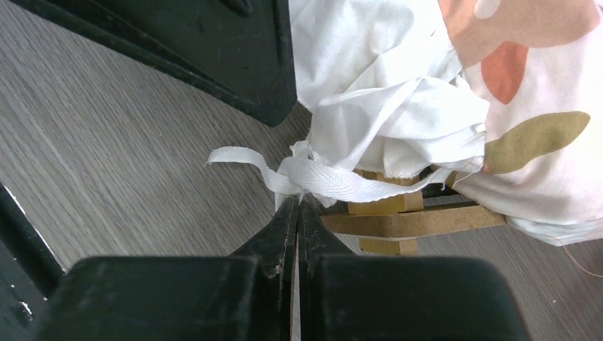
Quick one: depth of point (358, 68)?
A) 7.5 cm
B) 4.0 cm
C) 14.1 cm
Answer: C)
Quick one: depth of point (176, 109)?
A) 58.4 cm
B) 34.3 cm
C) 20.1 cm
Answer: C)
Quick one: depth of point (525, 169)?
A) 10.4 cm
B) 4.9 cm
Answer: A)
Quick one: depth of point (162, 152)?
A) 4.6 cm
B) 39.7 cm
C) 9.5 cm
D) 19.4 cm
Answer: D)
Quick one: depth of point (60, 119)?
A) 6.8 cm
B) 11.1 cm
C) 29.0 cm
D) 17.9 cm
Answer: D)
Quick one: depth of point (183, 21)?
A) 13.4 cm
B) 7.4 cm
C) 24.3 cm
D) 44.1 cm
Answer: B)
